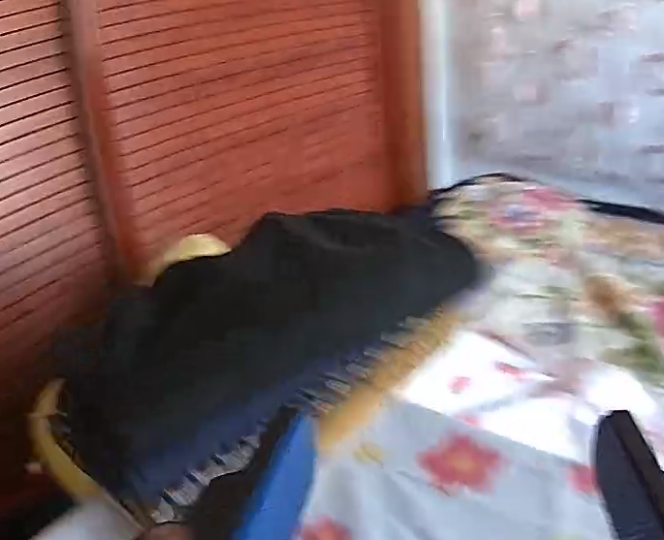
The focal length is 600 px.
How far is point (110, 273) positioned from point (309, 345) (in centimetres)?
63.9

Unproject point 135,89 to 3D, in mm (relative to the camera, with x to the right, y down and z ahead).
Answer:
(-302, -263, 846)

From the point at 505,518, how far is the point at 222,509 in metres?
0.304

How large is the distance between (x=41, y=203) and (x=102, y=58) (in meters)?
0.217

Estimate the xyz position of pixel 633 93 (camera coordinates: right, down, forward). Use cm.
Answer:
(95.9, -58.7, 173.9)

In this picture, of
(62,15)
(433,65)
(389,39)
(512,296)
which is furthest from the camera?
(433,65)

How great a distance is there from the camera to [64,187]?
81.7 cm

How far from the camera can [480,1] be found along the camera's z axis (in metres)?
1.990

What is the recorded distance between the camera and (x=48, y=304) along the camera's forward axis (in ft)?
2.727

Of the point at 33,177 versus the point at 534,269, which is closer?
the point at 33,177

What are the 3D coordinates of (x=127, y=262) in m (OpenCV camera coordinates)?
(-0.320, -0.012, 0.905)

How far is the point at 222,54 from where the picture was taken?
952 millimetres

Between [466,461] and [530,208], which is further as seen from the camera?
[530,208]

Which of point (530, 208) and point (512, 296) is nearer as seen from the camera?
point (512, 296)

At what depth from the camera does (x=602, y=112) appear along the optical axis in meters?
1.841

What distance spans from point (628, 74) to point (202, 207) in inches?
57.84

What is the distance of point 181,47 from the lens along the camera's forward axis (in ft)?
2.911

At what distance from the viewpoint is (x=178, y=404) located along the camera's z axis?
33.2 centimetres

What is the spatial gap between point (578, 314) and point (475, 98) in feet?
4.566

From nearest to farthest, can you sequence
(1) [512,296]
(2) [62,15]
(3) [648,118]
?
(2) [62,15]
(1) [512,296]
(3) [648,118]

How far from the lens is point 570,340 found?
910 millimetres

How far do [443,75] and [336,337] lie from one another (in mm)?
2051

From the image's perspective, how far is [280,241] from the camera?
433 millimetres
